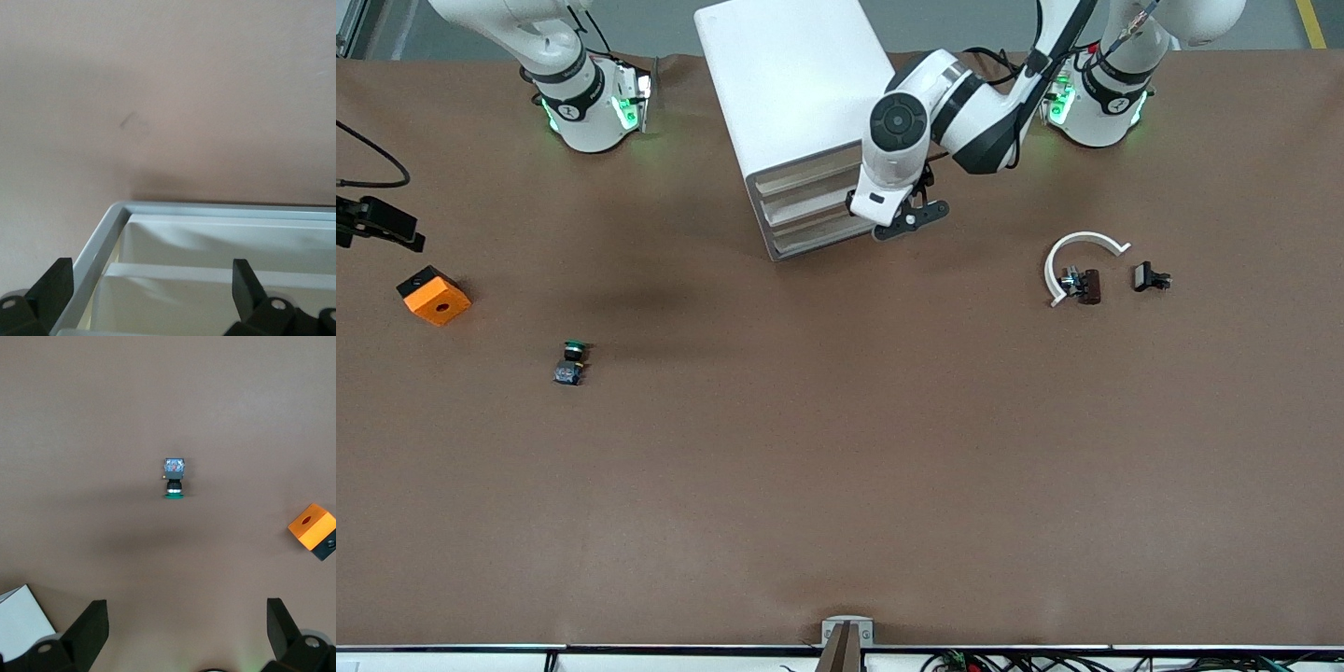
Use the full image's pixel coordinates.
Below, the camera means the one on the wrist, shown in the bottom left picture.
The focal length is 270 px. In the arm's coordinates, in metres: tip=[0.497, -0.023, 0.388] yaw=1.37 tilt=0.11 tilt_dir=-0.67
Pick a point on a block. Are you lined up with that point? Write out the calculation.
Block: pixel (318, 531)
Spot straight below the gripper: (207, 492)
Gap right in the picture ~ 0.200 m
Gap up in the picture ~ -0.058 m
Picture right, in the arm's axes = (cos(yaw), sin(yaw)) = (cos(1.37), sin(1.37)) = (0.199, 0.980)
Picture up, in the arm's axes = (-sin(yaw), cos(yaw)) = (-0.980, 0.199)
Move = gap right * picture right + gap up * picture up = 0.200 * (0.199, 0.980) + (-0.058) * (-0.980, 0.199) = (0.097, 0.184) m
Target = tip + move = (0.497, -0.023) + (0.097, 0.184) = (0.594, 0.161) m
Distance to move = sqrt(0.097**2 + 0.184**2) = 0.208 m
Lined up (within 0.02 m)? 0.208 >= 0.02, so no
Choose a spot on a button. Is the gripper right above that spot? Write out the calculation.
Button: pixel (174, 479)
Spot straight below the gripper: (207, 492)
Gap right in the picture ~ -0.063 m
Gap up in the picture ~ 0.029 m
Picture right, in the arm's axes = (cos(yaw), sin(yaw)) = (cos(1.37), sin(1.37)) = (0.199, 0.980)
Picture up, in the arm's axes = (-sin(yaw), cos(yaw)) = (-0.980, 0.199)
Move = gap right * picture right + gap up * picture up = -0.063 * (0.199, 0.980) + 0.029 * (-0.980, 0.199) = (-0.041, -0.056) m
Target = tip + move = (0.497, -0.023) + (-0.041, -0.056) = (0.456, -0.079) m
Distance to move = sqrt((-0.041)**2 + (-0.056)**2) = 0.069 m
Lined up (within 0.02 m)? 0.069 >= 0.02, so no
